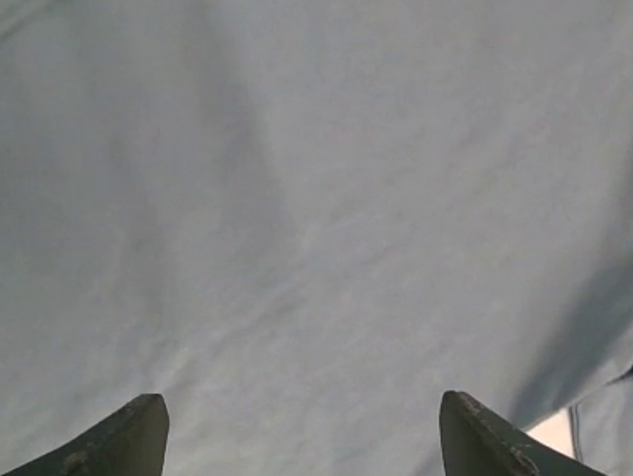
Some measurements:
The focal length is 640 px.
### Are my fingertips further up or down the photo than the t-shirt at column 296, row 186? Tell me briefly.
The fingertips are further down in the photo.

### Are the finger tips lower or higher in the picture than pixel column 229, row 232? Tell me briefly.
The finger tips are lower in the picture.

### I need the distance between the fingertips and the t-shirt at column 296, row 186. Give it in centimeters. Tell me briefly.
It measures 11.3 cm.

